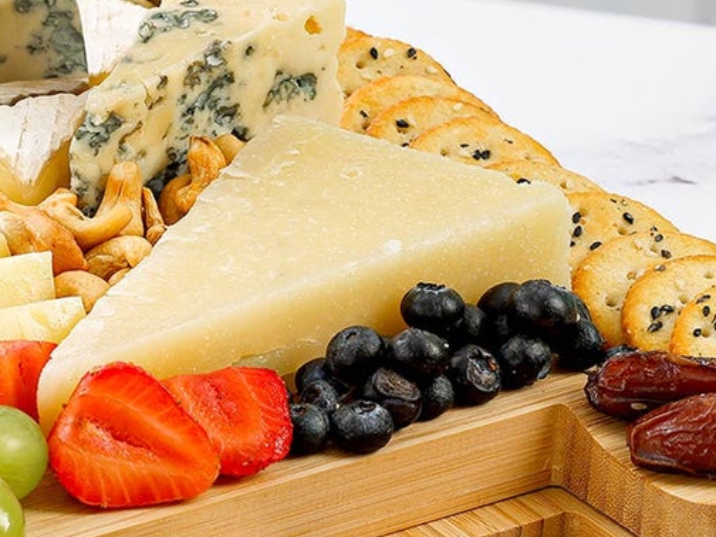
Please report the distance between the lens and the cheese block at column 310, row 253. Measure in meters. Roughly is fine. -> About 0.84 m
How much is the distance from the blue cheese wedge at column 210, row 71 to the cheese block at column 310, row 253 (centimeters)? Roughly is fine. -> About 9 cm
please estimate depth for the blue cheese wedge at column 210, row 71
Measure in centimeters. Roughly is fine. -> About 92 cm
